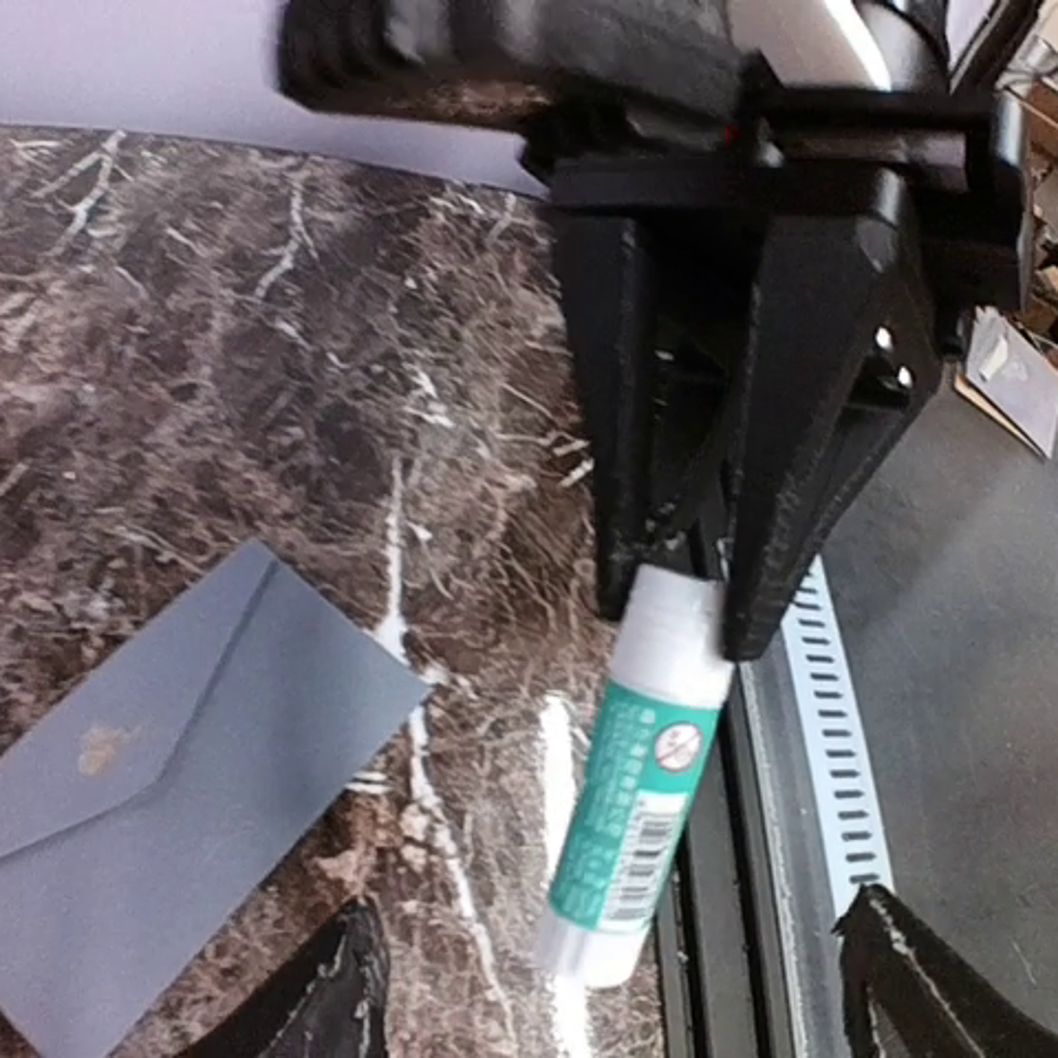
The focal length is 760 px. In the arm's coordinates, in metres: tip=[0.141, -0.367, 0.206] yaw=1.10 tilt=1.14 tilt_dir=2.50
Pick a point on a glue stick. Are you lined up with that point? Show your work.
Glue stick: pixel (671, 673)
Where the gripper would land if it went straight down: (434, 1003)
Error right in the picture ~ 0.016 m
Error up in the picture ~ 0.051 m
Picture right, in the arm's axes = (cos(yaw), sin(yaw)) = (cos(1.10), sin(1.10)) = (0.454, 0.891)
Picture up, in the arm's axes = (-sin(yaw), cos(yaw)) = (-0.891, 0.454)
Move = error right * picture right + error up * picture up = 0.016 * (0.454, 0.891) + 0.051 * (-0.891, 0.454) = (-0.038, 0.037) m
Goal = tip + move = (0.141, -0.367) + (-0.038, 0.037) = (0.103, -0.330) m
Distance to move = sqrt((-0.038)**2 + 0.037**2) = 0.053 m
Lined up (within 0.02 m)? 0.053 >= 0.02, so no
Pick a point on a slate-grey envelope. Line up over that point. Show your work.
Slate-grey envelope: pixel (102, 849)
Where the gripper would land if it went straight down: (434, 1003)
Error right in the picture ~ -0.130 m
Error up in the picture ~ 0.034 m
Picture right, in the arm's axes = (cos(yaw), sin(yaw)) = (cos(1.10), sin(1.10)) = (0.454, 0.891)
Picture up, in the arm's axes = (-sin(yaw), cos(yaw)) = (-0.891, 0.454)
Move = error right * picture right + error up * picture up = -0.130 * (0.454, 0.891) + 0.034 * (-0.891, 0.454) = (-0.089, -0.100) m
Goal = tip + move = (0.141, -0.367) + (-0.089, -0.100) = (0.052, -0.467) m
Distance to move = sqrt((-0.089)**2 + (-0.100)**2) = 0.134 m
Lined up already (within 0.02 m)? 0.134 >= 0.02, so no
